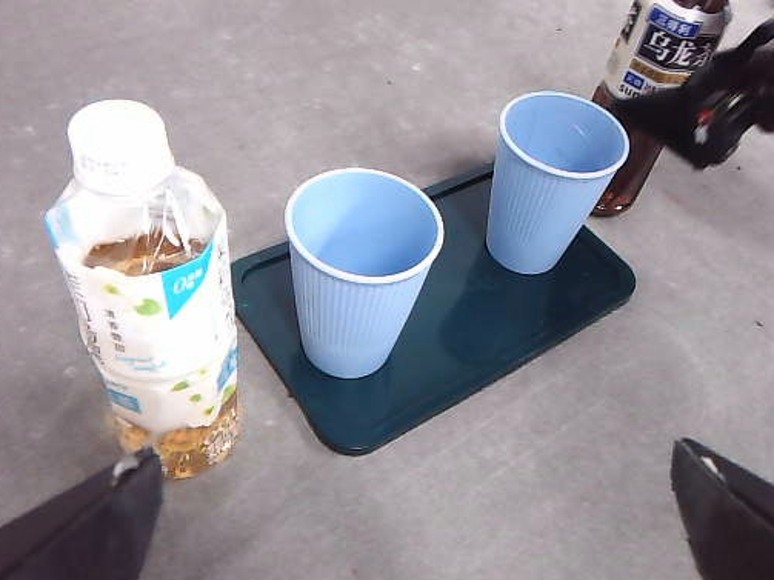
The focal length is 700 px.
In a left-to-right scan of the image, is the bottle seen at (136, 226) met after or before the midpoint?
before

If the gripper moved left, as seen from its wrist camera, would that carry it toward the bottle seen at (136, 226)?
yes

